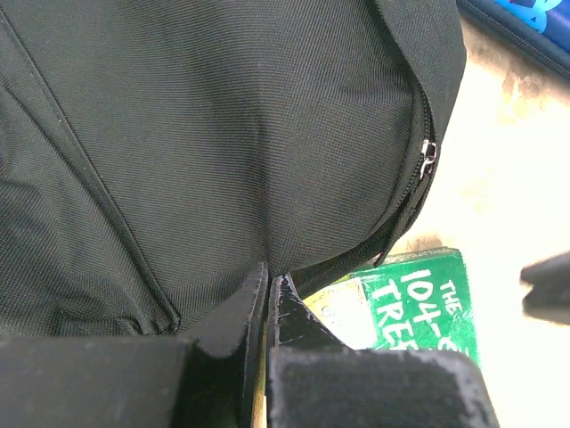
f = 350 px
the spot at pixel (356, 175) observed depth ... 138 mm
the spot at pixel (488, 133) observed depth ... 222 mm
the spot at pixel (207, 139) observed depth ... 156 mm
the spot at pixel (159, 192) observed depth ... 158 mm
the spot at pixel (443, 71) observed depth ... 146 mm
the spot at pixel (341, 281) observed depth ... 196 mm
